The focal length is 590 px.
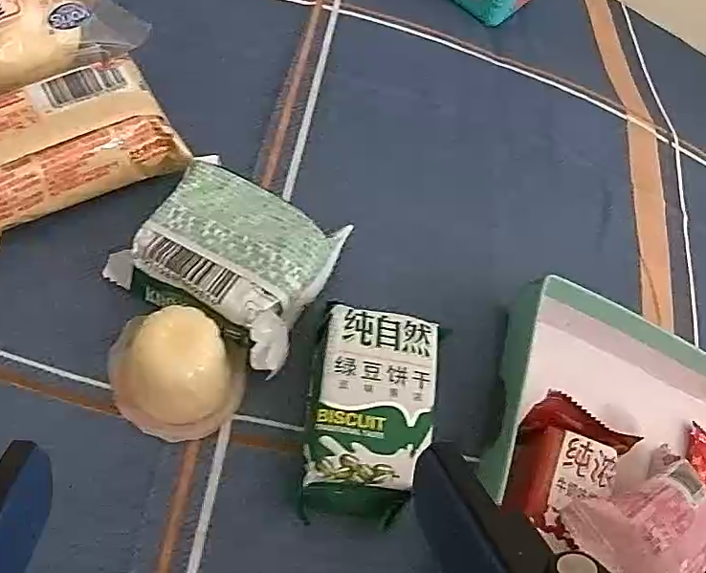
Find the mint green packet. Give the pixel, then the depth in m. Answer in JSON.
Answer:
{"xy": [232, 243], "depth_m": 0.201}

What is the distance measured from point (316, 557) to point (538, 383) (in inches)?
4.65

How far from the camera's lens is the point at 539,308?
0.724 ft

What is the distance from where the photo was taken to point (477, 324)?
0.247 metres

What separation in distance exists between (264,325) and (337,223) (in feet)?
0.225

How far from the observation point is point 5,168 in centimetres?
17.8

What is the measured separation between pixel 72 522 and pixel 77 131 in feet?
0.460

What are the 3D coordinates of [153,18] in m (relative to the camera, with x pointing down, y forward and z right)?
(-0.140, 0.267, -0.097)

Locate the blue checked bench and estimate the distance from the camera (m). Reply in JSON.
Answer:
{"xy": [472, 138], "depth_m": 0.290}

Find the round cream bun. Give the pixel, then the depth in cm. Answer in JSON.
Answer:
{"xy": [177, 372], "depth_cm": 17.0}

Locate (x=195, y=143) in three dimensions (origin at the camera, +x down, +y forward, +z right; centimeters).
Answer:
(-6.3, 24.3, -6.7)

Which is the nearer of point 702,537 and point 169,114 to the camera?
point 702,537

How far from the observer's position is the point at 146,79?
0.250 metres

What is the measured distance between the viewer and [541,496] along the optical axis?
7.64 inches

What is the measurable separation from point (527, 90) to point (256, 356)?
0.232 metres

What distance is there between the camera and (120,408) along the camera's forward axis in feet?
0.623

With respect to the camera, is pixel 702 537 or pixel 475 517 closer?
pixel 475 517

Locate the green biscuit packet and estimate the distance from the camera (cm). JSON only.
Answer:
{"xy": [371, 406], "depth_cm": 19.1}

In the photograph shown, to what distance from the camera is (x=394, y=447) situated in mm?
187

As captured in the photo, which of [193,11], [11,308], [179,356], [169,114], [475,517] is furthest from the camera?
[193,11]

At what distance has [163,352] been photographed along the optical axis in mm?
169
